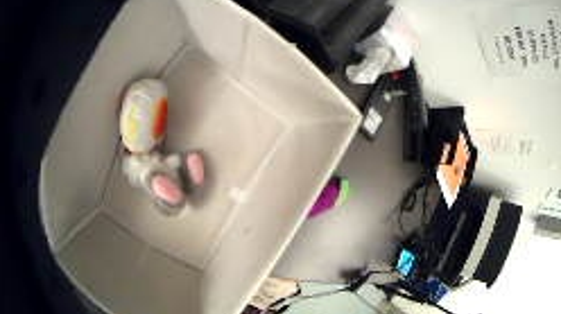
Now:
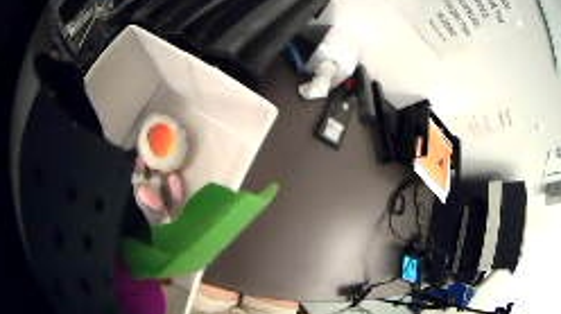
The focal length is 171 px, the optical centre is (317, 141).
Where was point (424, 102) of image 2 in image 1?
[458, 109]
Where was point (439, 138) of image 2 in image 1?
[462, 147]
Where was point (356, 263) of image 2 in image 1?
[360, 249]
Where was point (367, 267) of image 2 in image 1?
[368, 255]
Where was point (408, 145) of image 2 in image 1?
[435, 149]
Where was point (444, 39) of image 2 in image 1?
[501, 61]
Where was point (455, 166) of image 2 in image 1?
[468, 175]
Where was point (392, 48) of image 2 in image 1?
[448, 49]
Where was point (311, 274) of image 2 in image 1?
[320, 256]
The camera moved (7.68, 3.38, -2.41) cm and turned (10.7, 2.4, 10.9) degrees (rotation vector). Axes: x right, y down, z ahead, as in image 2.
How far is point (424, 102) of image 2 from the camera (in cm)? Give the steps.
Same point in image 1: (458, 109)
Lens distortion: too large to triangulate
Estimated depth ≈ 56.4 cm
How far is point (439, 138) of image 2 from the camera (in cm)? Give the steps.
Same point in image 1: (462, 147)
Lens distortion: too large to triangulate
Estimated depth ≈ 63.4 cm
